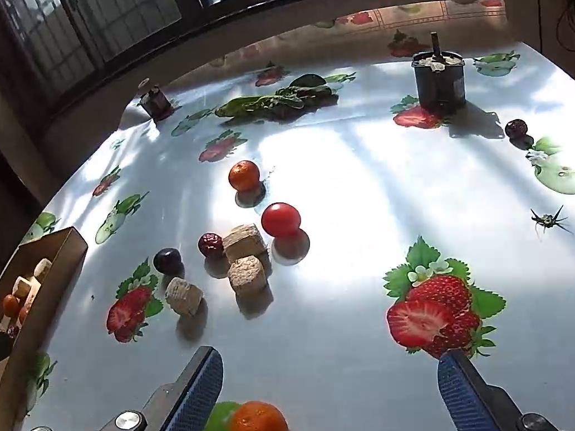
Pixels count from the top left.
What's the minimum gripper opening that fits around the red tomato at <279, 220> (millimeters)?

32

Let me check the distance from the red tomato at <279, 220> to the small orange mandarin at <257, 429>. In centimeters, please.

16.1

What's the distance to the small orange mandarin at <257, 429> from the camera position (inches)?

6.3

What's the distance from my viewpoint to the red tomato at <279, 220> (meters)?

0.268

